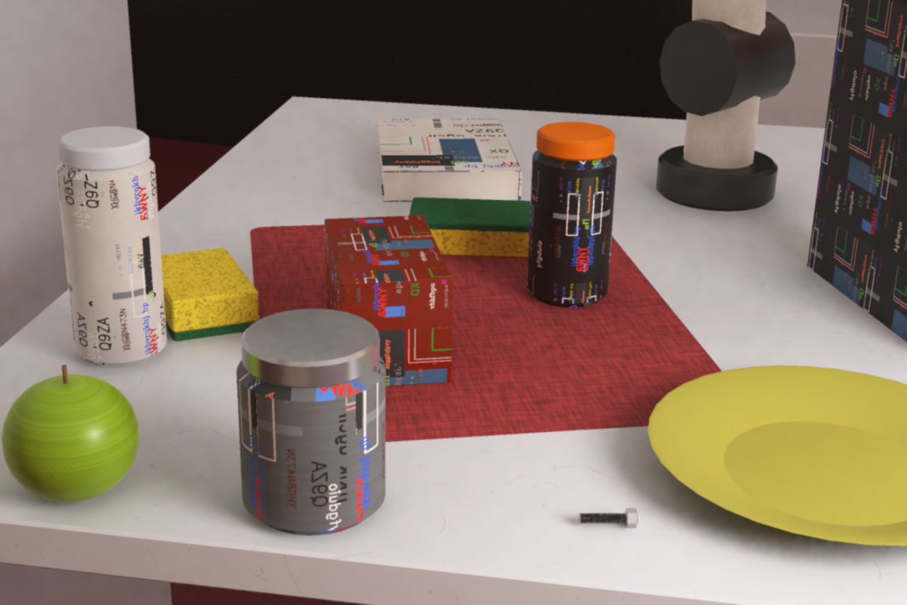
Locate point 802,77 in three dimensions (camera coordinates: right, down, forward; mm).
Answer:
(629, -405, 2380)

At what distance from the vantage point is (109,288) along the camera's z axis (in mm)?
860

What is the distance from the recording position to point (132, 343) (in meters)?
0.879

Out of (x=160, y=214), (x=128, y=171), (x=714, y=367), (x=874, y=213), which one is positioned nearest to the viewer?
(x=128, y=171)

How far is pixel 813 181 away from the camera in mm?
1315

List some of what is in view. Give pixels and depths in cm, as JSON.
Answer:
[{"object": "book", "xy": [446, 160], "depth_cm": 125.1}, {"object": "bolt", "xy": [612, 518], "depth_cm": 71.3}]

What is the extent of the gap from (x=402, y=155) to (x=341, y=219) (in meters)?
0.327

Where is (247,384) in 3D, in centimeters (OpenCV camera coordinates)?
(-10.6, 4.2, 68.0)

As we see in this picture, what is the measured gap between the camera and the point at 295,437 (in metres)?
0.673

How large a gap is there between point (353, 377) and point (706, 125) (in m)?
0.644

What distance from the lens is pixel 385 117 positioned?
4.962 feet

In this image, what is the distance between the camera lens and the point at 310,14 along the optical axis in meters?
4.292

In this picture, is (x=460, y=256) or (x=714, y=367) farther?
(x=460, y=256)

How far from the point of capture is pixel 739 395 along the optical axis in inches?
32.88

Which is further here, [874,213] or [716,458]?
[874,213]

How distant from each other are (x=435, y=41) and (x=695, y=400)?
3486mm

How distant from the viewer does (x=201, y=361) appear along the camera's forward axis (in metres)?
0.899

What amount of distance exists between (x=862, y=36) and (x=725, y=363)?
0.275 meters
